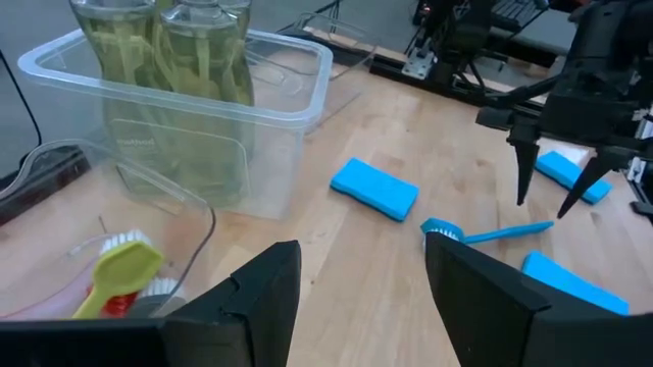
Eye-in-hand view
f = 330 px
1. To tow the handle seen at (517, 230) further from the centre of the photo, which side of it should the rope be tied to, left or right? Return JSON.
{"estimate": "right"}
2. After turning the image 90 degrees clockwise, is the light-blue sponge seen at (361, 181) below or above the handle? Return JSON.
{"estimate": "above"}
